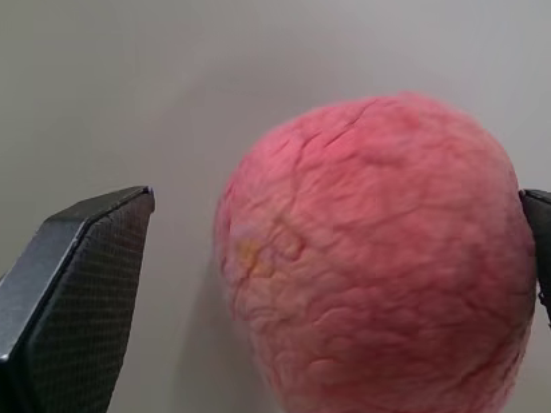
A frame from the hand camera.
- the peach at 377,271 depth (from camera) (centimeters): 7.4
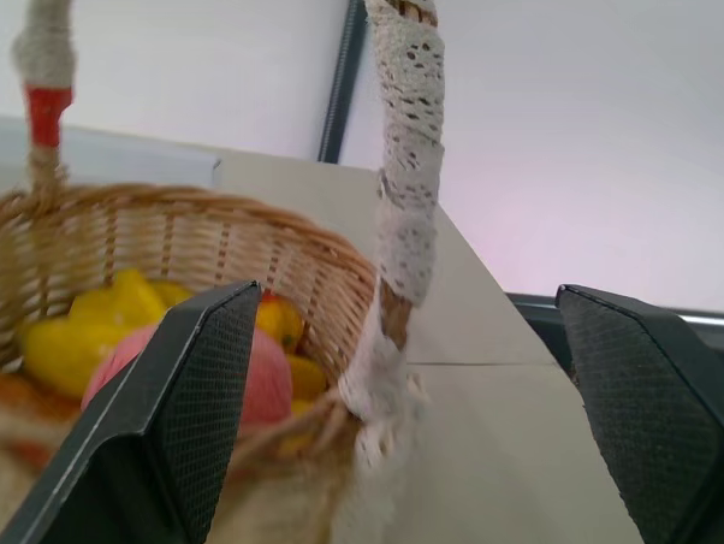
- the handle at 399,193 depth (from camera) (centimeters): 11.8
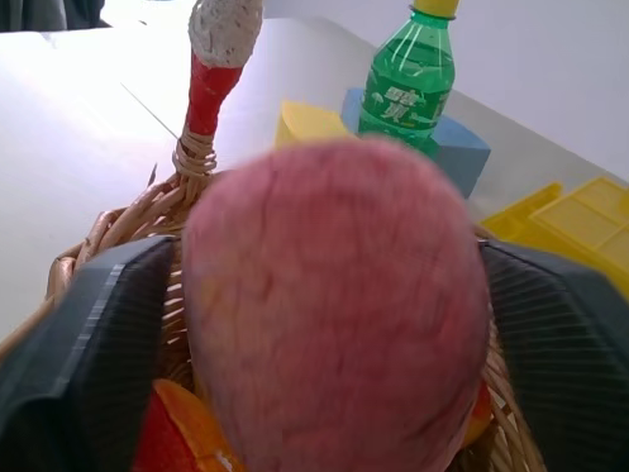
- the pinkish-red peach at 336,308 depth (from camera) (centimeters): 8.2
